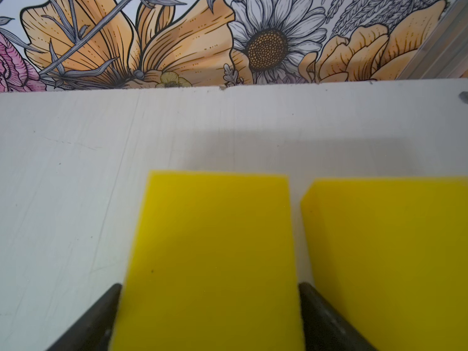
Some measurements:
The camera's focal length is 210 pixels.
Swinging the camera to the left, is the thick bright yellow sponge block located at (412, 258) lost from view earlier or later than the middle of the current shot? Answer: Earlier.
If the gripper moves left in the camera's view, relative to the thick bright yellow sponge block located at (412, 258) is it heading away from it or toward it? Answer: Away from it.
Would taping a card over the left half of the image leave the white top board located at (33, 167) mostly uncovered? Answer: No.
